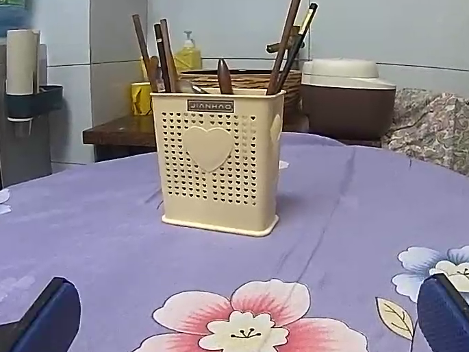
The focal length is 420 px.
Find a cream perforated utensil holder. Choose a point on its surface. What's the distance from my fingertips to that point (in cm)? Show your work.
Where the fingertips would meet: at (252, 273), depth ~ 12.9 cm
Cream perforated utensil holder: at (216, 143), depth ~ 44.6 cm
Ahead = object depth - fingertip depth = 44.6 - 12.9 = 31.7 cm
Right of the fingertips ~ -3.6 cm
Down from the fingertips ~ -5.1 cm
Straight-line distance = sqrt(ahead**2 + right**2 + down**2) = sqrt(31.7**2 + (-3.6)**2 + (-5.1)**2) = 32.3 cm
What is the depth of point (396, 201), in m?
0.552
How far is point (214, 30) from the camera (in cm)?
143.4
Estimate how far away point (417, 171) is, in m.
0.670
